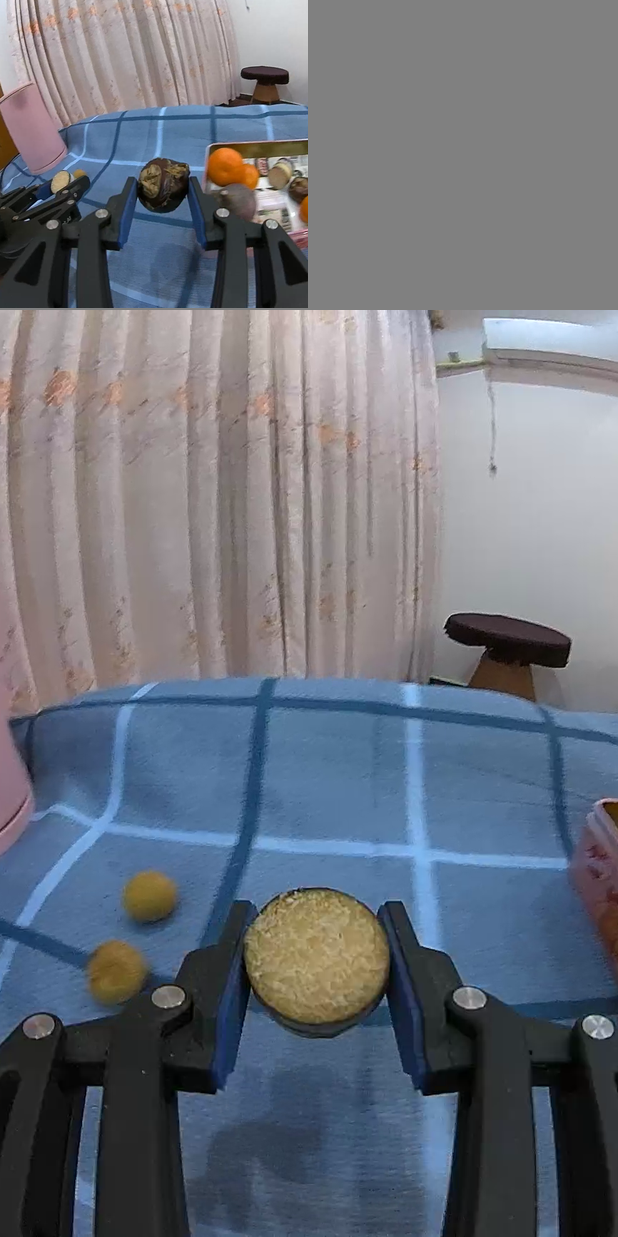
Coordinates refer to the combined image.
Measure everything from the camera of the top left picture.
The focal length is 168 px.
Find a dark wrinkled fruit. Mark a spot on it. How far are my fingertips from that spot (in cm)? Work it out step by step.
Where the fingertips would meet: at (162, 185), depth ≈ 12.9 cm
Dark wrinkled fruit: at (163, 187), depth ≈ 10.5 cm
Forward = object depth - fingertip depth = 10.5 - 12.9 = -2.4 cm
Right of the fingertips ≈ 0.0 cm
Down from the fingertips ≈ -0.6 cm
Total distance = sqrt(forward^2 + right^2 + down^2) = sqrt((-2.4)^2 + 0.0^2 + (-0.6)^2) = 2.5 cm
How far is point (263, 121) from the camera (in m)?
0.258
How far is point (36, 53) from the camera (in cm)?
67.6
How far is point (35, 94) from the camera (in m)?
0.327
